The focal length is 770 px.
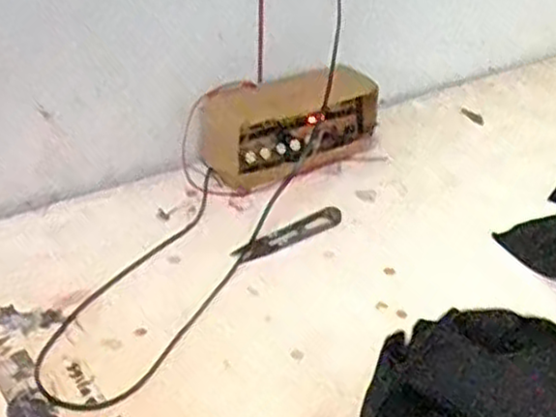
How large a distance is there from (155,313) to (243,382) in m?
0.10

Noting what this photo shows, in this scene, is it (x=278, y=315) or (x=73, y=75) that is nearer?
(x=278, y=315)

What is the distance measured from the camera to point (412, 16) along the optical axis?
3.013 ft

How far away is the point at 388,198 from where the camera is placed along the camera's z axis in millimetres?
752

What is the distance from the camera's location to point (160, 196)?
28.94 inches

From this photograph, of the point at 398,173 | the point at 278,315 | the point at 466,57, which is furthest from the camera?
the point at 466,57

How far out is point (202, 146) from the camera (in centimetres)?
79.0

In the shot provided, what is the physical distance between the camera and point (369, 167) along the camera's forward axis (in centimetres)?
79.6

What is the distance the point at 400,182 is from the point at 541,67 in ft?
1.26

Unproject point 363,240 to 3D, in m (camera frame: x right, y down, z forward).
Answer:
(0.078, 0.029, 0.700)

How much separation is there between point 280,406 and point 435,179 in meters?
0.33

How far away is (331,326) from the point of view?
0.61 meters

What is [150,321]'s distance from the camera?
0.60 metres

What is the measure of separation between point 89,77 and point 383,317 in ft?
1.18

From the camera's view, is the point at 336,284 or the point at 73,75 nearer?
the point at 336,284

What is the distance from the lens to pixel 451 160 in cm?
80.7

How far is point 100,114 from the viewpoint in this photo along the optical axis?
0.79 m

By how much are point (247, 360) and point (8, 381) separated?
0.17 meters

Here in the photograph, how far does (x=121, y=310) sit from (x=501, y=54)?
649mm

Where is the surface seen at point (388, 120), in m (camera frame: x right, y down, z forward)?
(0.126, -0.100, 0.871)

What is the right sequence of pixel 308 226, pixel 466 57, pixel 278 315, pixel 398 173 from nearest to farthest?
pixel 278 315
pixel 308 226
pixel 398 173
pixel 466 57

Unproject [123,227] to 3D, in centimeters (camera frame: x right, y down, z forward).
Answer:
(-13.7, 1.7, 69.0)

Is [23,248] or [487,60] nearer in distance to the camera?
[23,248]
